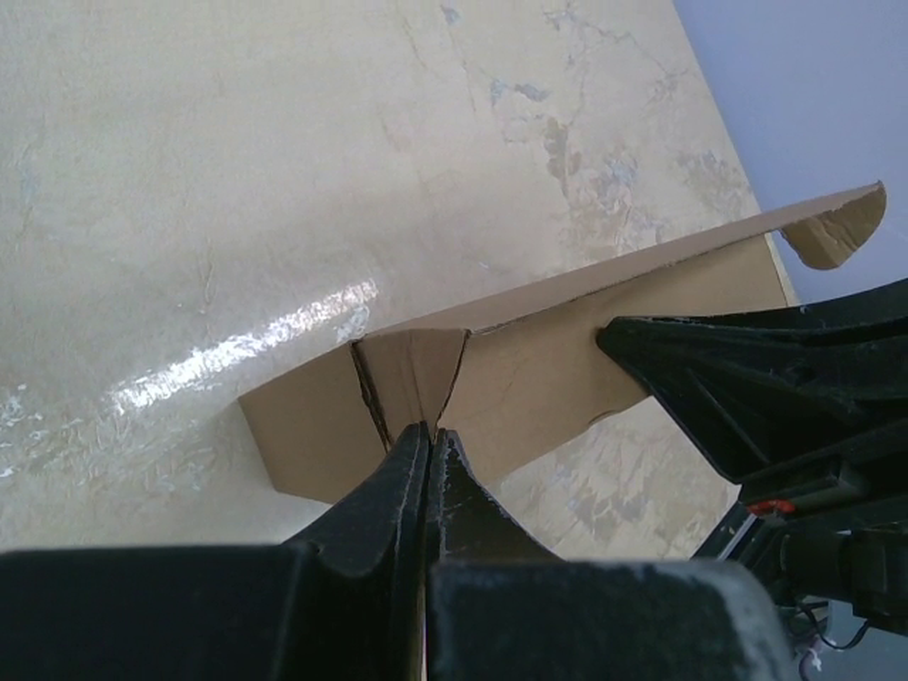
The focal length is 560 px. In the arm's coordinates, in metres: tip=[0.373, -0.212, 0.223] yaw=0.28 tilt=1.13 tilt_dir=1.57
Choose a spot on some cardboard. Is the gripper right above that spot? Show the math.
Cardboard: at (505, 369)
Spot straight below the gripper: (340, 445)
Offset right in the image ≈ 0.045 m
Offset up in the image ≈ 0.027 m
Image right, in the arm's axes = (cos(yaw), sin(yaw)) = (cos(0.28), sin(0.28)) = (0.961, 0.276)
Image up, in the arm's axes = (-sin(yaw), cos(yaw)) = (-0.276, 0.961)
Move = offset right · image right + offset up · image up = 0.045 · (0.961, 0.276) + 0.027 · (-0.276, 0.961) = (0.036, 0.038) m
Target = tip + move = (0.373, -0.212) + (0.036, 0.038) = (0.409, -0.174) m
Distance to move = √(0.036² + 0.038²) = 0.052 m
Lined up (within 0.02 m)? 0.052 ≥ 0.02, so no
